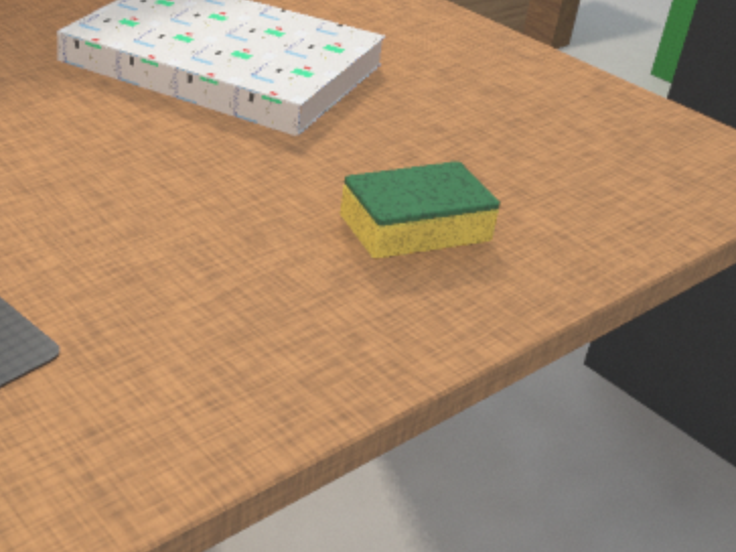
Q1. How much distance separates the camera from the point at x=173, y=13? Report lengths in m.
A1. About 0.986 m from the camera.

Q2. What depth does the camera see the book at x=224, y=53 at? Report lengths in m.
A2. Estimated at 0.924 m.

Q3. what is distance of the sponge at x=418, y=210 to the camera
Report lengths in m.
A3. Looks like 0.742 m.

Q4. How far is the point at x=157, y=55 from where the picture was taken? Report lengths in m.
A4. 0.907 m from the camera.

